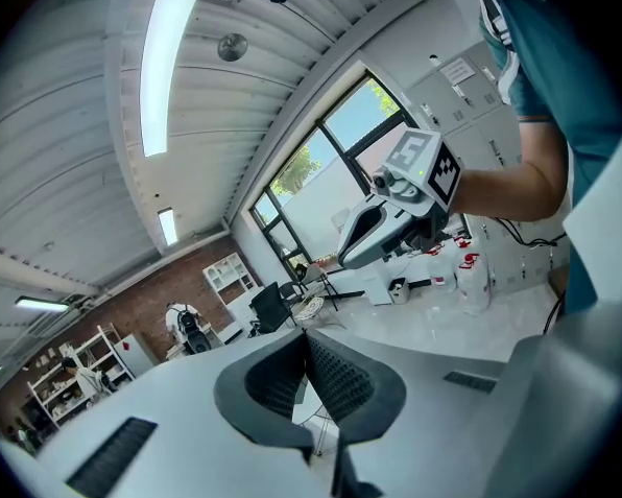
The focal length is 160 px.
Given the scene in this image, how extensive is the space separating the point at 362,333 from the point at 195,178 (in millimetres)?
3863

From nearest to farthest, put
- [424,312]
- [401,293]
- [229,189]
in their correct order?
[424,312], [401,293], [229,189]

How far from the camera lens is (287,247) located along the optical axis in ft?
15.14

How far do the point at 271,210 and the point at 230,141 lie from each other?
2270mm

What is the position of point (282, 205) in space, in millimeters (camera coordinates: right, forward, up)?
(-729, 3921, 1126)

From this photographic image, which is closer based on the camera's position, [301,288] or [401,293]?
[401,293]

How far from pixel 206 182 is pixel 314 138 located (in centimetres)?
230.7

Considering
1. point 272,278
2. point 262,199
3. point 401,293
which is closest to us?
point 401,293

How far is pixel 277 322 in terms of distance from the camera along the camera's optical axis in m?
2.50

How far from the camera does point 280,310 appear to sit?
269.9 cm

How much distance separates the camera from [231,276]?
4.78 m

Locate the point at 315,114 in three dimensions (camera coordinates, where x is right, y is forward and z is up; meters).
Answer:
(0.094, 2.128, 2.196)

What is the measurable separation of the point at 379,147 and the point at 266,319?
10.765 ft

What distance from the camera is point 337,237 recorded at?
336.1cm

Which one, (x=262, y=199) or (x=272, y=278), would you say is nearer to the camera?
(x=262, y=199)

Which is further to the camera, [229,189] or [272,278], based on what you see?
[272,278]

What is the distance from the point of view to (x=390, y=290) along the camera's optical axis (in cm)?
224.8

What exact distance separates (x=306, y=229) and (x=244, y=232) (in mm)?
2298

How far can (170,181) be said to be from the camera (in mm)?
1984

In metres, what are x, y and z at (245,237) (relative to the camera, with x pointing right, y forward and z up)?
(-2.162, 4.990, 0.388)

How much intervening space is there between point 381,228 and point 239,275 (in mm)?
5482

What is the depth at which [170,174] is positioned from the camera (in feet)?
6.16

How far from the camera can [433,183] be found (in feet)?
0.47
